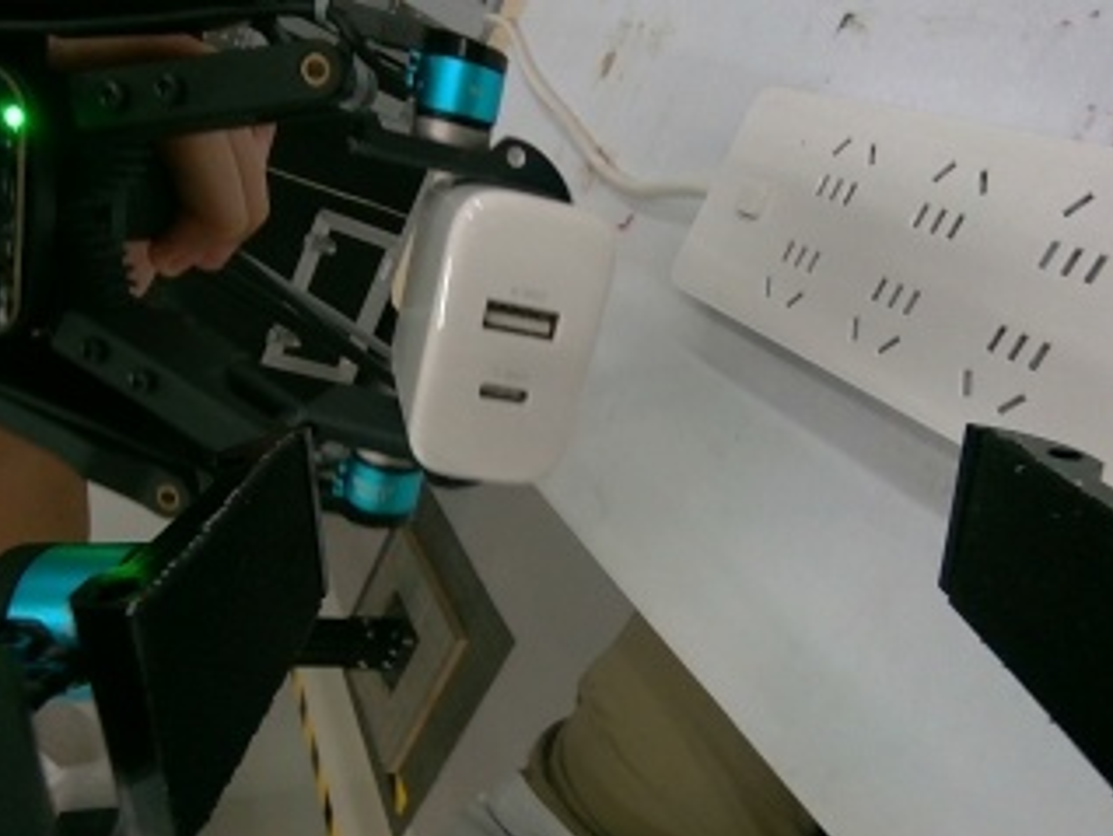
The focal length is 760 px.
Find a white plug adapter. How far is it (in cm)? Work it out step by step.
Location: (512, 253)
Edges: (470, 476), (523, 194)
Size in the image = √((523 - 470)² + (476 - 194)²) = 287 px
Actual size ≈ 4.6 cm
Distance from the camera = focal length · actual size / size in the image = 760 · 4.6 / 287 = 12.2 cm
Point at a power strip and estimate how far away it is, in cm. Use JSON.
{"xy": [1030, 281], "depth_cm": 20.5}
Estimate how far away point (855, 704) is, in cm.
24.9
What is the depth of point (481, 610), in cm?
172.4
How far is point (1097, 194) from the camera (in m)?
0.196
